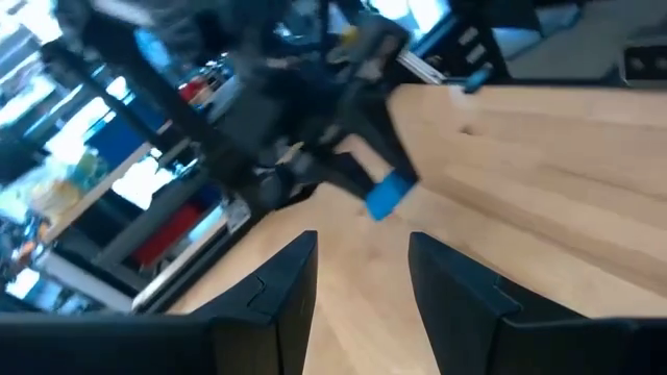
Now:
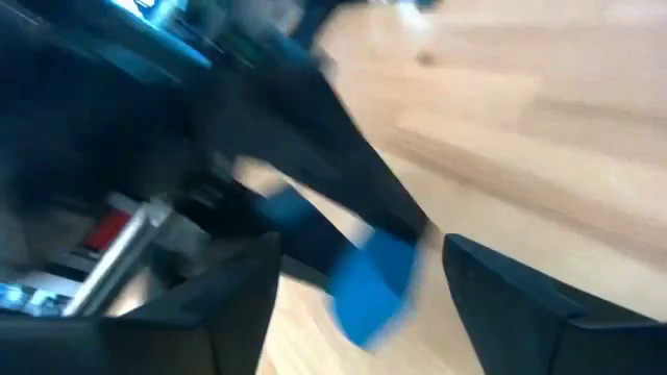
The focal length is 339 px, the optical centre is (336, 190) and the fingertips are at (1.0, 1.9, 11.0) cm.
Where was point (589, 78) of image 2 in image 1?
[576, 155]
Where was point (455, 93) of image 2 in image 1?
[486, 155]
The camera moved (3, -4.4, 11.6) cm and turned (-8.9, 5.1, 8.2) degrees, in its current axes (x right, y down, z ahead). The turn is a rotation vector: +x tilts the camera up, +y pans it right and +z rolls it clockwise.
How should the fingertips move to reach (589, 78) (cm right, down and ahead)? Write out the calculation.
Same point in image 1: (576, 155)
Lens distortion: small
Corrected for the turn = (576, 155) rotated by (8.9, -5.1, -8.2) degrees = (530, 73)
Parallax in x = 530 - 589 = -59 px
Pixels from centre = 530 - 336 = 194 px
Depth = (focal length * move right - pixels from centre * move ahead) / parallax = (339 * 3 - 194 * 11.6) / (-59) = (1017 - 2250.4) / (-59) = -1233.4 / (-59) = 20.9 cm
Right of the camera: about 15.9 cm
Down from the camera: about -7.0 cm
From the fingertips = (right, down, depth) - fingertips = (15.9, -7.0, 20.9) - (1.0, 1.9, 11.0) = (14.9, -8.9, 9.9) cm
Between the fingers? no
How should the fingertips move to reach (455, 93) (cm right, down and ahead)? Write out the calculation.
Same point in image 1: (486, 155)
Lens distortion: small, but the point shifts too little to triangulate reliably
Depth by eye: about 27.6 cm
Right of the camera: about 9.8 cm
Down from the camera: about -8.0 cm
From the fingertips = (right, down, depth) - fingertips = (9.8, -8.0, 27.6) - (1.0, 1.9, 11.0) = (8.8, -9.9, 16.6) cm
Between the fingers? no
